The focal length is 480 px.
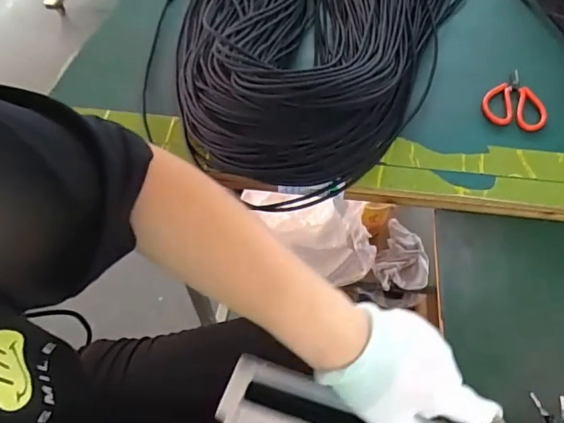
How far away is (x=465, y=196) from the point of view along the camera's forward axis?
48.5 centimetres

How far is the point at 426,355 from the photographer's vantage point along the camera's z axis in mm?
326

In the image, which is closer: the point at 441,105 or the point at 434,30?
the point at 441,105

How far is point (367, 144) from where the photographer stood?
20.46 inches

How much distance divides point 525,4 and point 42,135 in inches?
28.44

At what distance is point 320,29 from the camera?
0.704m

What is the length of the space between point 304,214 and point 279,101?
0.275 metres

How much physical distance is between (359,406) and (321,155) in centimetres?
24.9

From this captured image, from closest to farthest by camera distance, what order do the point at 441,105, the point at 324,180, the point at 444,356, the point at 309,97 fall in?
1. the point at 444,356
2. the point at 309,97
3. the point at 324,180
4. the point at 441,105

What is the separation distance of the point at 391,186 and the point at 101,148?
0.285 meters

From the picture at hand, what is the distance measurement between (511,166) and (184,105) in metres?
0.366

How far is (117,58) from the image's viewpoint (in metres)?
0.695

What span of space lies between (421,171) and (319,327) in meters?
0.255

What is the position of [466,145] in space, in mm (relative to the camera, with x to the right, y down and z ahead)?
(220, -79, 545)

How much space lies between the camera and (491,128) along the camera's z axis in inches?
21.88

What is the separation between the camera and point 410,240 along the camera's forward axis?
86.9 cm

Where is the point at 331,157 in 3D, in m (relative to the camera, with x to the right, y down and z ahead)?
(0.052, -0.056, 0.491)

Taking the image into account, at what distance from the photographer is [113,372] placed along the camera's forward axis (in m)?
0.504

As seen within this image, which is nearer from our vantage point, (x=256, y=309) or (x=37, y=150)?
(x=37, y=150)

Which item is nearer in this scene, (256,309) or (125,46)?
(256,309)

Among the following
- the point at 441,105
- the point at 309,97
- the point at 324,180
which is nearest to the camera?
the point at 309,97

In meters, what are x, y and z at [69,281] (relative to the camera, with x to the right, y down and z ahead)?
(-0.127, 0.042, 0.310)

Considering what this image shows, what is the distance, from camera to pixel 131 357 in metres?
0.512
